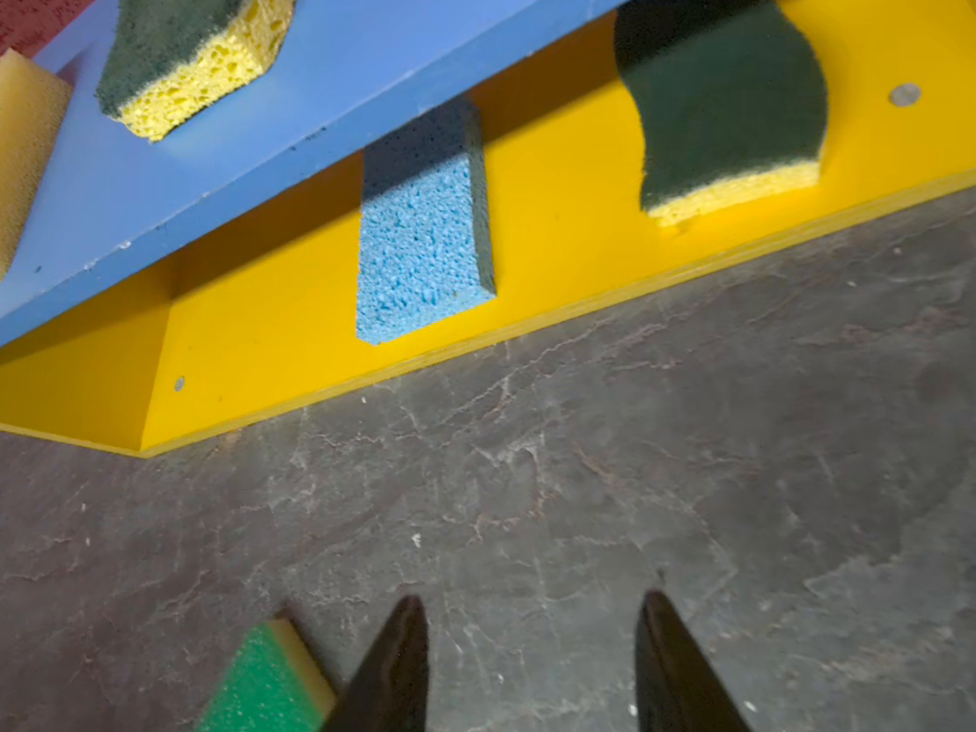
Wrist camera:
Estimate how far the dark green wavy sponge at pixel (722,91) sits to the left or right of the gripper tips. A rough figure will do. -> Right by 8cm
Q: how far are the fingertips from the light blue sponge at pixel (418,239)? A rough figure will do. -> 23cm
Find the gripper-frame vertical offset from the pointing axis to the dark green wavy sponge at pixel (722,91). A rough figure will do. -> Up by 5cm
Teleop check — nudging the hand 7.3cm forward, would it still be short of the dark green wavy sponge at pixel (722,91)? -> Yes
